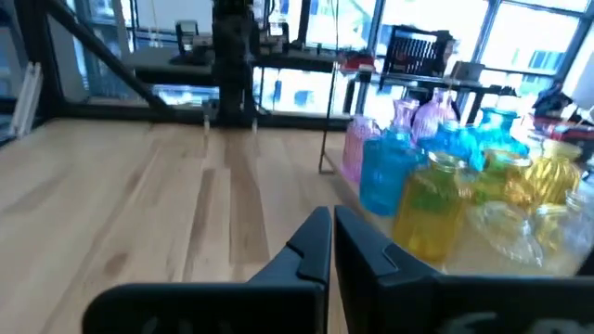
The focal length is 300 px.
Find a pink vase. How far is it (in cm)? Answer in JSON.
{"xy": [362, 130], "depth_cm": 42.1}
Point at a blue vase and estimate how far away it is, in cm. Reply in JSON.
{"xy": [393, 158], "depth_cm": 33.8}
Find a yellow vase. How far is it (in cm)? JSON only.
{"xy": [553, 174], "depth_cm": 30.5}
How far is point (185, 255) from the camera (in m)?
0.320
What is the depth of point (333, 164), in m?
0.485
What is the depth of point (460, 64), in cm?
286.2
